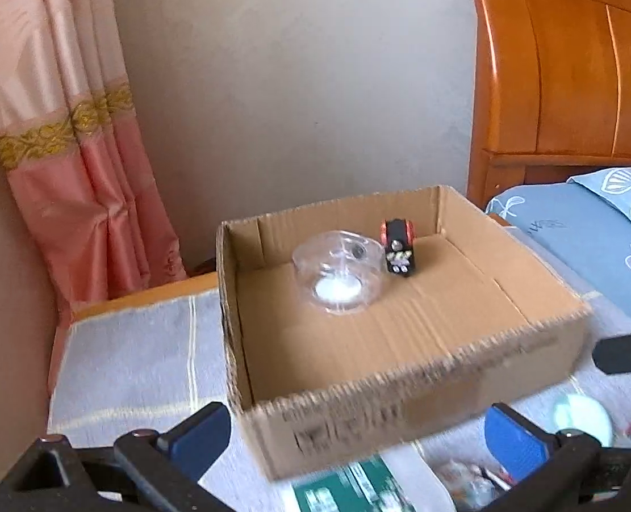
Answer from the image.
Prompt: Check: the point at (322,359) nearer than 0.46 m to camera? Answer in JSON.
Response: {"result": true}

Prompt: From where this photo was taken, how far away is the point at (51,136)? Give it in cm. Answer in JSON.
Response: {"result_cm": 50.4}

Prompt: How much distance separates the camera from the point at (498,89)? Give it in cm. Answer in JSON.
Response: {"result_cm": 74.9}

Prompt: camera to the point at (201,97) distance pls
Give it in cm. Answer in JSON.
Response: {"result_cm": 85.9}

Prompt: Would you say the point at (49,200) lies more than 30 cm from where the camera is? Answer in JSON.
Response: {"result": true}

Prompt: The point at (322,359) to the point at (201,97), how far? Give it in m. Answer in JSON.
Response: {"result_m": 0.731}

